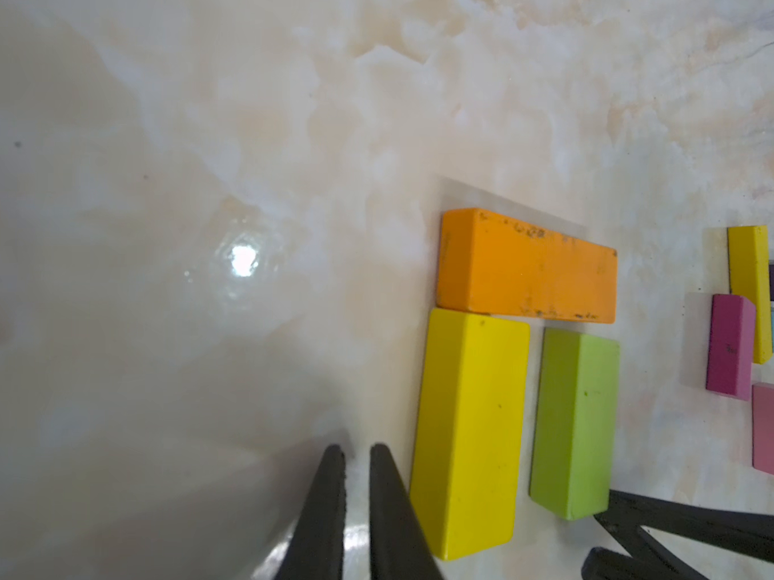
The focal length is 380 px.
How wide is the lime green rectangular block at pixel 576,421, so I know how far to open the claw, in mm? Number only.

31

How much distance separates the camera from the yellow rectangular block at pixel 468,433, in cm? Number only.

10.4

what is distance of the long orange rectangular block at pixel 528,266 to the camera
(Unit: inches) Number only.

4.8

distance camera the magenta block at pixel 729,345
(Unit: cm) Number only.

24.4

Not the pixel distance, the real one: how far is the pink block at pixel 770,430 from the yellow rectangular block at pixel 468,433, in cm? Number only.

35.1

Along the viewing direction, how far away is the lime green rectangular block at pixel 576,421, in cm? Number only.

13.5

